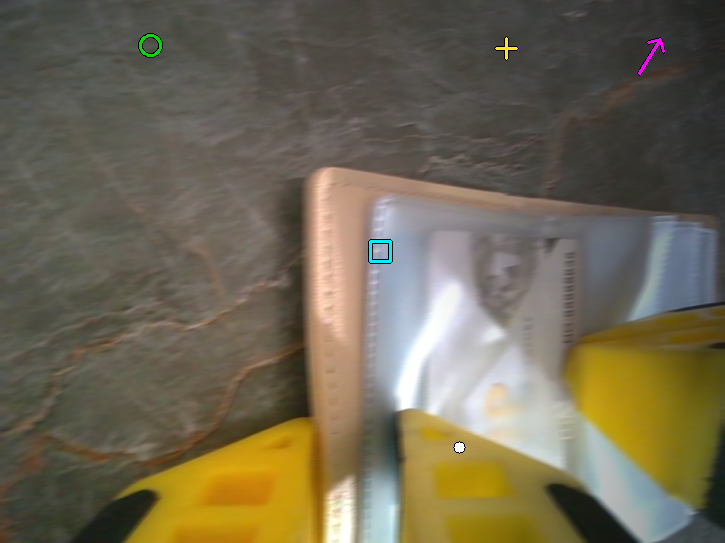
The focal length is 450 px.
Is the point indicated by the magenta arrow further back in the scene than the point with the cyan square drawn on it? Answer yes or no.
yes

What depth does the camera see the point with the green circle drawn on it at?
8.1 centimeters

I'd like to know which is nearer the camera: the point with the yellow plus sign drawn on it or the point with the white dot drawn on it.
the point with the white dot drawn on it

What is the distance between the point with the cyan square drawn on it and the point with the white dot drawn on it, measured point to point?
4.1 centimeters

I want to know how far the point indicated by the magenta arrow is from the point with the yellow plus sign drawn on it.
8.2 centimeters

